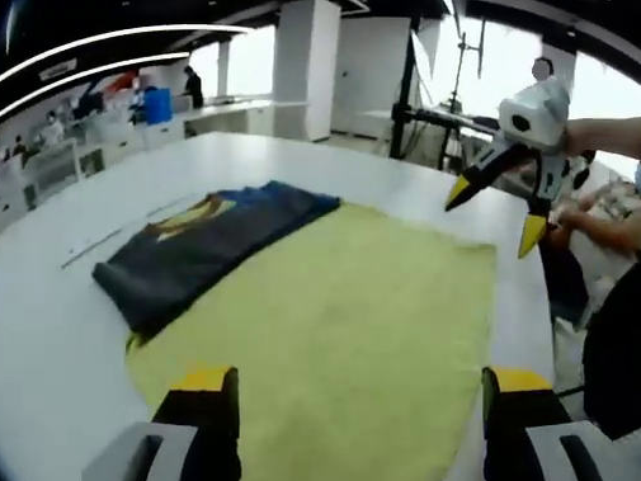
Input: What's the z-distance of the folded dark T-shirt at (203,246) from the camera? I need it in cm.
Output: 29.7 cm.
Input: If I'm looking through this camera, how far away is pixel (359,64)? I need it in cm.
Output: 421.2 cm.
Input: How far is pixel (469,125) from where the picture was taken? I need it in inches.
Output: 24.8 in.
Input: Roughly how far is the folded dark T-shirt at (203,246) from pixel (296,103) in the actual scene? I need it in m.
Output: 3.872 m.
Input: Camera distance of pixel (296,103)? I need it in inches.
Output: 141.6 in.
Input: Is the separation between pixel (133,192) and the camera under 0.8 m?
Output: Yes.
